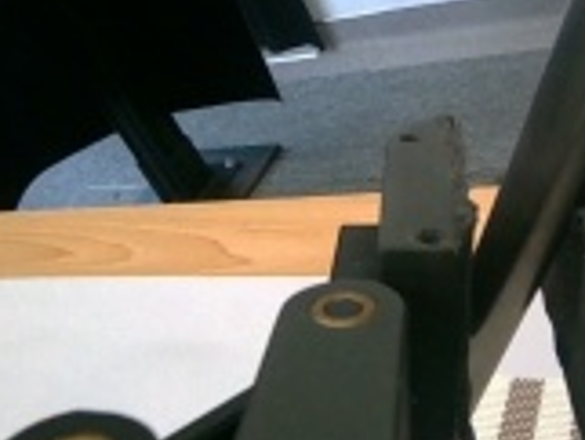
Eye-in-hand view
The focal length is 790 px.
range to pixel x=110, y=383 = 13.8 in
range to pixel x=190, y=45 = 58.3 in
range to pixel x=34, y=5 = 59.1 in
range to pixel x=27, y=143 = 61.7 in
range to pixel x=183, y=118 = 78.9 in
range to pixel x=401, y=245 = 3.1 in
